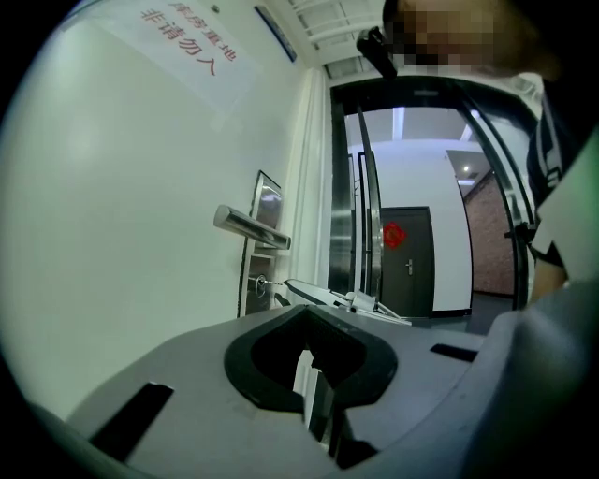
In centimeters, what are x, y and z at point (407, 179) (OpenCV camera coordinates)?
(311.9, -172.7, 336.4)

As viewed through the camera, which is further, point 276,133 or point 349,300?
point 276,133

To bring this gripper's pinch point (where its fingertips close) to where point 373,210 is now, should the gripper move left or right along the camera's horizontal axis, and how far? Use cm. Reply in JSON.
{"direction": "right", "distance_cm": 33.6}

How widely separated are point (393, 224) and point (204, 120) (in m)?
4.940

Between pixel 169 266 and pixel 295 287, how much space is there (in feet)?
0.571

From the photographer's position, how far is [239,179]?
0.209 metres

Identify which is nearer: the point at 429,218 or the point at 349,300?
the point at 349,300

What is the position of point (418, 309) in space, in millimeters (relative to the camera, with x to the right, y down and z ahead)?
(3552, 2138, 3243)

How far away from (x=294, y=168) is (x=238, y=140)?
0.522 feet

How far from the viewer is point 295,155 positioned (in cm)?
34.0

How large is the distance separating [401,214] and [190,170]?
5097 mm

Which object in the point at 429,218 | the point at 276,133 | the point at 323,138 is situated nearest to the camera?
the point at 276,133

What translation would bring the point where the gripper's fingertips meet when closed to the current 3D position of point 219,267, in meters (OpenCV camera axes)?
(-0.122, -0.013, 0.071)

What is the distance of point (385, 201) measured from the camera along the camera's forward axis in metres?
3.741

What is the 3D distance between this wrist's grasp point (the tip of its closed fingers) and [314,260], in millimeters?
237

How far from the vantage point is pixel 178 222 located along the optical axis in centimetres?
13.2

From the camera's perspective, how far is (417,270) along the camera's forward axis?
3505mm

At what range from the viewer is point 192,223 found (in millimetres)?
147

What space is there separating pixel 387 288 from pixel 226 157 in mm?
4823

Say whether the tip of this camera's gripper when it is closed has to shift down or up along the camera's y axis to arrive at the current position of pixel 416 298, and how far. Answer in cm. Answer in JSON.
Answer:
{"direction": "down", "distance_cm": 177.8}

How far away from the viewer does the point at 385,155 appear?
3431 millimetres

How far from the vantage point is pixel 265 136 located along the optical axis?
0.256m

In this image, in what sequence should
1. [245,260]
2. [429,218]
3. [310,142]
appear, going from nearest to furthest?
[245,260]
[310,142]
[429,218]

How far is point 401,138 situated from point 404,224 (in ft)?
8.507

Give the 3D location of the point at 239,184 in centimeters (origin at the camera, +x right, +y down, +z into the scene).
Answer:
(-9.9, -8.7, 21.0)

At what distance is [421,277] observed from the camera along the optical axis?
3.418 m

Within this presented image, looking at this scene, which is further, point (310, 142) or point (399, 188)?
point (399, 188)
